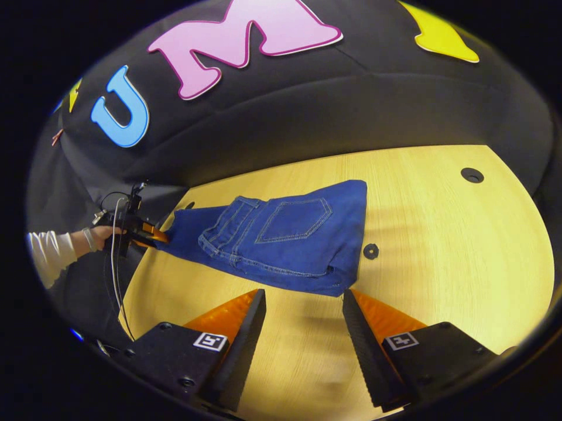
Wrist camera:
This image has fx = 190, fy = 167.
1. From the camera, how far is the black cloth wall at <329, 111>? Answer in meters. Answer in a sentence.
The black cloth wall at <329, 111> lies at roughly 0.343 m from the camera.
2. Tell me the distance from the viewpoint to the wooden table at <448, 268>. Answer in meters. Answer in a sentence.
The wooden table at <448, 268> has a depth from the camera of 0.173 m.
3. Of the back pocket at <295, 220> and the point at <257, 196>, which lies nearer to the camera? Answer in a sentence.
Between the back pocket at <295, 220> and the point at <257, 196>, the one closer to the camera is the back pocket at <295, 220>.
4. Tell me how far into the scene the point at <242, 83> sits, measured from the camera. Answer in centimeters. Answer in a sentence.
Seen from the camera, the point at <242, 83> lies at a depth of 30.3 cm.
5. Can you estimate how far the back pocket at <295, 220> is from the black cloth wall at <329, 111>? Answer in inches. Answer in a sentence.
The actual distance between the black cloth wall at <329, 111> and the back pocket at <295, 220> is close to 10.7 in.
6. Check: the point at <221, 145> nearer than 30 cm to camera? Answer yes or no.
no
